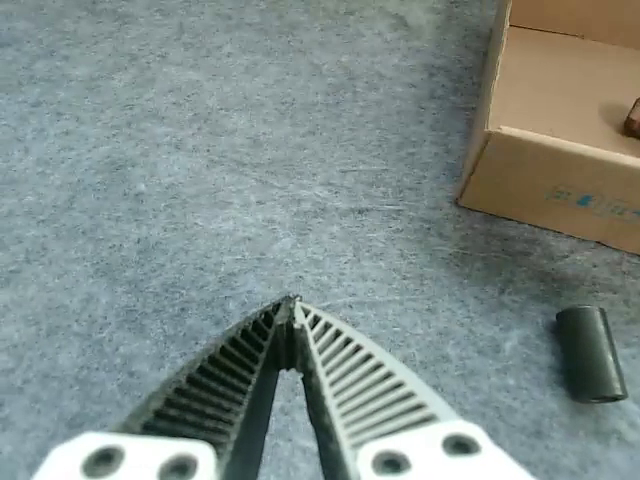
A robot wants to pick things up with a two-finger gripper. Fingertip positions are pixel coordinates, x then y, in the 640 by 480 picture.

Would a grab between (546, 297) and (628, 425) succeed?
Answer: Yes

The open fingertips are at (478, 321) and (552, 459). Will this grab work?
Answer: No

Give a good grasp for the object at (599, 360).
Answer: [[536, 358], [633, 357]]

